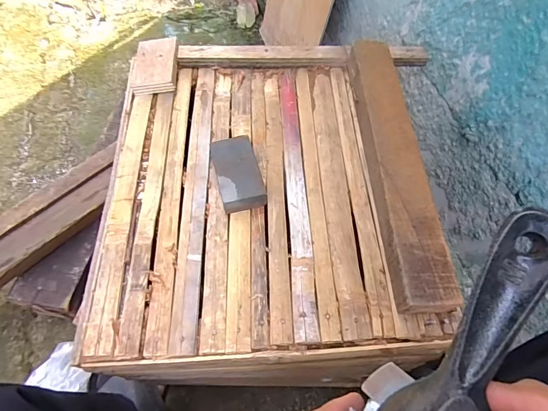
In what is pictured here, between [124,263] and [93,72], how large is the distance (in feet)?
2.993

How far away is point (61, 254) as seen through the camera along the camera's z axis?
69.5 centimetres

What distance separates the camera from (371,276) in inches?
15.31

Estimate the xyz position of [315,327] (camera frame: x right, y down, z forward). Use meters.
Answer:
(0.040, 0.119, 0.361)

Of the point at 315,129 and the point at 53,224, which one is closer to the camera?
the point at 315,129

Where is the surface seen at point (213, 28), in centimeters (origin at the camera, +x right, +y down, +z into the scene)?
(-20.0, -59.0, 122.8)

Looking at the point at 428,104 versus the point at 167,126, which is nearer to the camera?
the point at 167,126

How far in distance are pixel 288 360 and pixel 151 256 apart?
0.574 feet

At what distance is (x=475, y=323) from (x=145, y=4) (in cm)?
147.9

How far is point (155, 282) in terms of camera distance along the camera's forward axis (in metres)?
0.377

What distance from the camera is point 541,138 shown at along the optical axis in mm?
458

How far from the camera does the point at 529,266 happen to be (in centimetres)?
14.0

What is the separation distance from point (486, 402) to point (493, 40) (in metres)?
0.512

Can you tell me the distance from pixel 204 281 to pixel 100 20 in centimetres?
120.8

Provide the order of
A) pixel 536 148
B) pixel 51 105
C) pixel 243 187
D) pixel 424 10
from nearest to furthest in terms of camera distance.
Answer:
pixel 243 187
pixel 536 148
pixel 424 10
pixel 51 105

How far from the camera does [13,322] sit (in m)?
0.722

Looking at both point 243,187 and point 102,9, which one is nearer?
point 243,187

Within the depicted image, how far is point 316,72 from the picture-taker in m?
0.541

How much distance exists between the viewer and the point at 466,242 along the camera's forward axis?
0.647 meters

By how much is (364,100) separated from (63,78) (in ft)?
3.199

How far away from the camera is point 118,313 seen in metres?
0.357

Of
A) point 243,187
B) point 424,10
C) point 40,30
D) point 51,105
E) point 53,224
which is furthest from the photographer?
point 40,30

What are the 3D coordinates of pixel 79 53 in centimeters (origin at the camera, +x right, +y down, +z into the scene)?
(-59.4, -46.6, 112.6)
